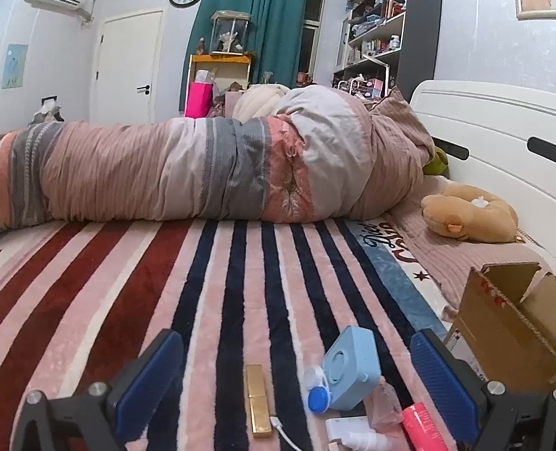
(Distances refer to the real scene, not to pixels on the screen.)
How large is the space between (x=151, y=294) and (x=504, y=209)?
2.848 feet

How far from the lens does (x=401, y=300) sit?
1.456 ft

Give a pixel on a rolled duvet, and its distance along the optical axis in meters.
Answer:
(192,174), 0.569 meters

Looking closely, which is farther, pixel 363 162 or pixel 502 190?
pixel 502 190

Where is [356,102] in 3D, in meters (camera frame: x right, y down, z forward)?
(0.191, -0.317, 0.618)

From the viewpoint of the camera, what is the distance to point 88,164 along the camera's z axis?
0.491 meters

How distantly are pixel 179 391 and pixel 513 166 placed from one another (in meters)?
1.087

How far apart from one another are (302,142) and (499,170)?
74.3cm

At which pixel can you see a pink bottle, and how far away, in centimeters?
(423, 442), 18.0 centimeters

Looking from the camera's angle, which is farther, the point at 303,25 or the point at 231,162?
the point at 303,25

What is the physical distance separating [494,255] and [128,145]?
32.63 inches

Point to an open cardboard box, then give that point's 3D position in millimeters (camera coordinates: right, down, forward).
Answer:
[513, 341], at (216, 101, 159)

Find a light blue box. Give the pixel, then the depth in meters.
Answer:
(353, 367), 0.230 meters

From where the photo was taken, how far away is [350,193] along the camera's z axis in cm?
65.9

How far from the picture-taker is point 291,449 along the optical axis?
0.652 ft

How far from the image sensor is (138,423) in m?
0.059

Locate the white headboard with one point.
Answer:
(531,174)

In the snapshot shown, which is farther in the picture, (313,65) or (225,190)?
(313,65)

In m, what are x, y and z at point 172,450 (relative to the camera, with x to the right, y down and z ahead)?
(-0.109, 0.213, 0.179)

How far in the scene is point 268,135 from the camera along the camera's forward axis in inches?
24.59

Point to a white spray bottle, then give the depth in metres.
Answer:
(358,435), 0.192 metres

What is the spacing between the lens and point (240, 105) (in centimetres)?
190.6

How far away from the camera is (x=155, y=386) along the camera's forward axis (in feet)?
0.252
